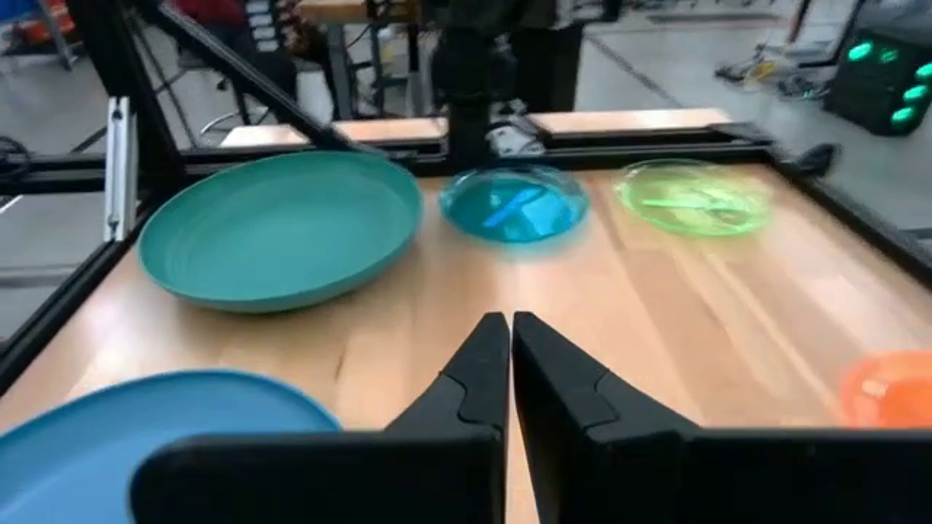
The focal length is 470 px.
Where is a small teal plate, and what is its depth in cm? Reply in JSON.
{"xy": [516, 204], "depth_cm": 49.6}
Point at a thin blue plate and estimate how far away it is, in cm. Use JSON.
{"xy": [73, 453], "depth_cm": 27.2}
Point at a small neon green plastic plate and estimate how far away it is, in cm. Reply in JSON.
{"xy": [685, 194], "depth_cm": 52.0}
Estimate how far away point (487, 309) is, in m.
0.38
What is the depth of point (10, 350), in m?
0.35
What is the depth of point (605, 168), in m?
0.58
